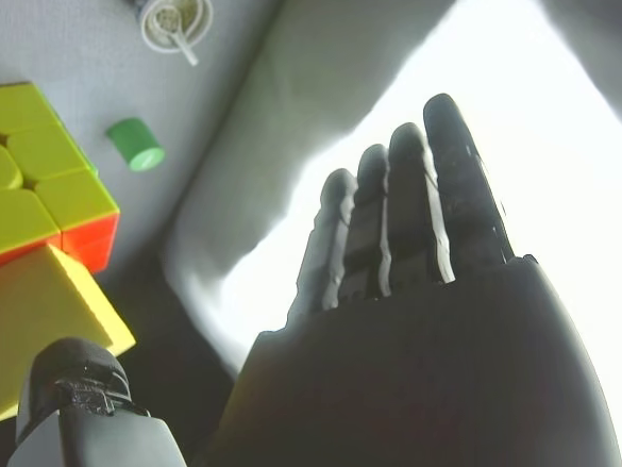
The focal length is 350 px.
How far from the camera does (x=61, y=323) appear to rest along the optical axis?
0.173 metres

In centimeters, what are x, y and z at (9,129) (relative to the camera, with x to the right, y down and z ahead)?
(-15.5, -5.3, 19.3)

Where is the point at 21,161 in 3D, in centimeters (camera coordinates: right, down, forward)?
(-14.5, -3.6, 18.9)

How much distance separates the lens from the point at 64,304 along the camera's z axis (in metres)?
0.175

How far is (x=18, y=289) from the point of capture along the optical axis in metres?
0.175

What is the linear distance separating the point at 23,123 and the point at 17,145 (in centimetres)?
1.4

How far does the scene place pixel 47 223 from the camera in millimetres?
181

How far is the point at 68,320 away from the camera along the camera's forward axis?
0.174 metres

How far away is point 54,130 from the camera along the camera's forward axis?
0.671ft

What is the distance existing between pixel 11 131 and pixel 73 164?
3.2cm

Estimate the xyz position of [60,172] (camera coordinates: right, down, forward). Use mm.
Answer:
(-130, -31, 196)

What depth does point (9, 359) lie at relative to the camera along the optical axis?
16.7 cm

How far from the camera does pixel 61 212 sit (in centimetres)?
18.7

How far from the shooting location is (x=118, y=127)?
277 millimetres
